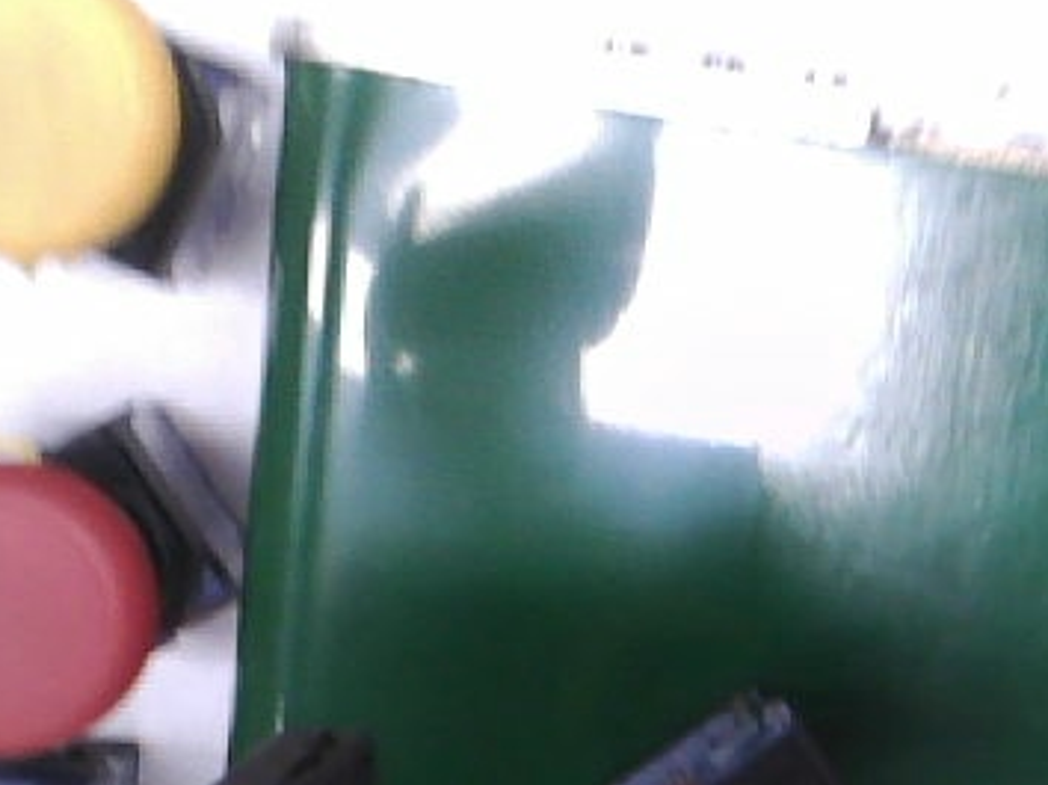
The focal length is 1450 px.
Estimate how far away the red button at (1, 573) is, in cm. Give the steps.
Actual size ≈ 3.7 cm
Edges: (1, 466), (1, 756)
Apparent size = 756 − 466 = 290 px
Distance from the camera = focal length × actual size / apparent size = 1450 × 3.7 / 290 = 18.5 cm
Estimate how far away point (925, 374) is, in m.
0.205
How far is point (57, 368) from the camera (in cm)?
25.1
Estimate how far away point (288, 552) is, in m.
0.195
